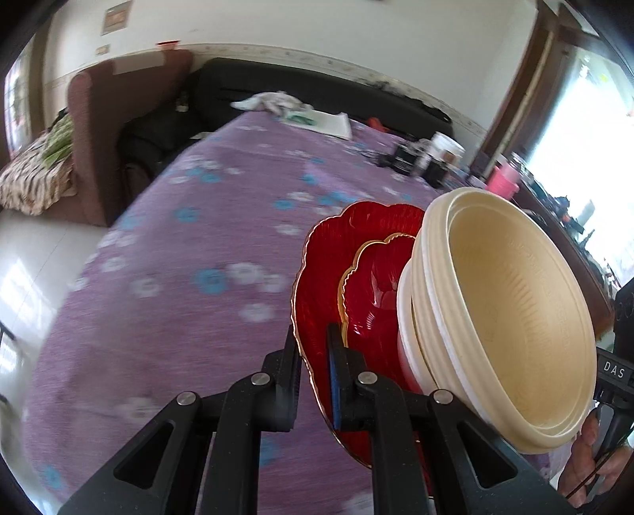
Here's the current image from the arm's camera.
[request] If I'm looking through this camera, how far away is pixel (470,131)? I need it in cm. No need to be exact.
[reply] around 149 centimeters
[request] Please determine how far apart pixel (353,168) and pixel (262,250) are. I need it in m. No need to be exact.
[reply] around 0.28 meters
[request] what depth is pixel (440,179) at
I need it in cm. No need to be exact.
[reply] around 48 centimeters
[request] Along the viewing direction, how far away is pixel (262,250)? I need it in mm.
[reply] around 222 millimeters
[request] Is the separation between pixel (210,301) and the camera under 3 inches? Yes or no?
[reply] no
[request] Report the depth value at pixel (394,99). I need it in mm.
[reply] around 1277 millimeters
